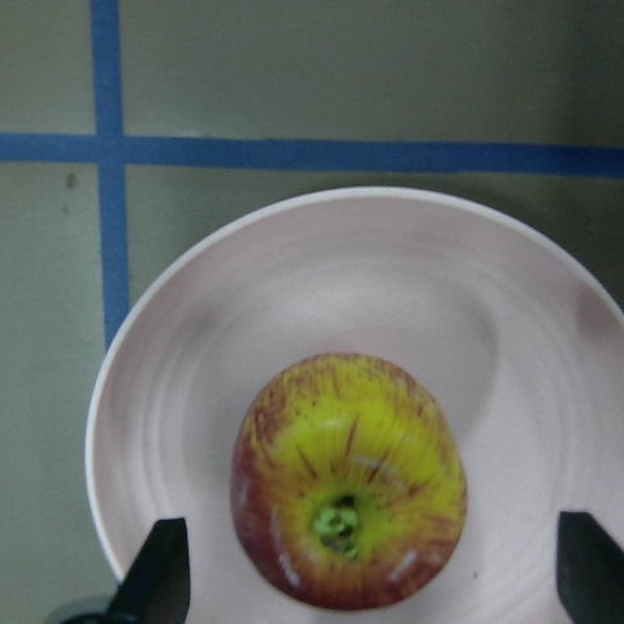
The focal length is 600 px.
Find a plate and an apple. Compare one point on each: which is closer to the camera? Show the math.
Plate: pixel (425, 280), depth ≈ 21.1 cm
Apple: pixel (350, 486), depth ≈ 15.9 cm
Depths: 15.9 < 21.1
Answer: apple
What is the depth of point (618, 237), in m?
0.211
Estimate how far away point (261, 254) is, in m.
0.203
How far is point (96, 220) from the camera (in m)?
0.219
